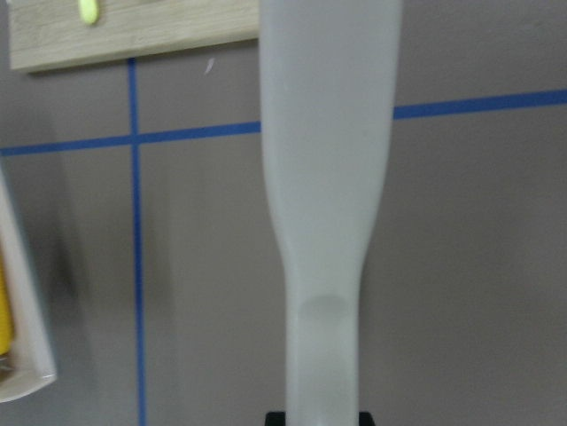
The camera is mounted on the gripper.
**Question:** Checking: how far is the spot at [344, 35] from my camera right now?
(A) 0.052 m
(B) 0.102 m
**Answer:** B

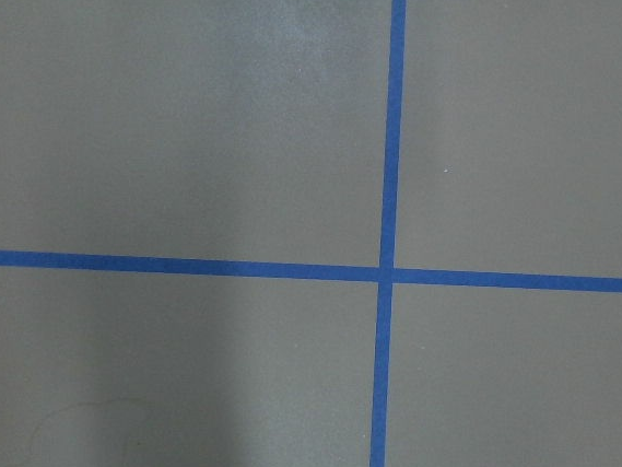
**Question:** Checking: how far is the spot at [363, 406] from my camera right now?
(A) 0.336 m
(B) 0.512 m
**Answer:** A

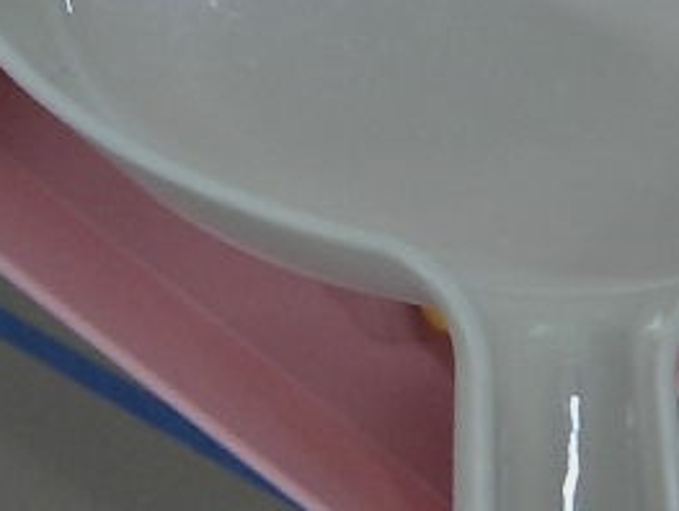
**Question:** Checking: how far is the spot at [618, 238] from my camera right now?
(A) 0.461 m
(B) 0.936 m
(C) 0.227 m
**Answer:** C

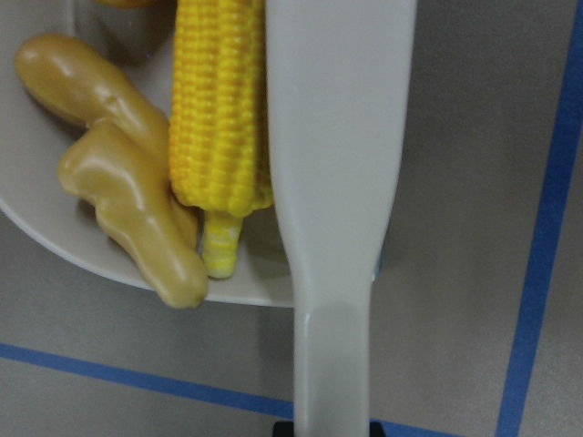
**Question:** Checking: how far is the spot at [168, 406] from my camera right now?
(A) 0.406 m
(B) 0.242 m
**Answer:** B

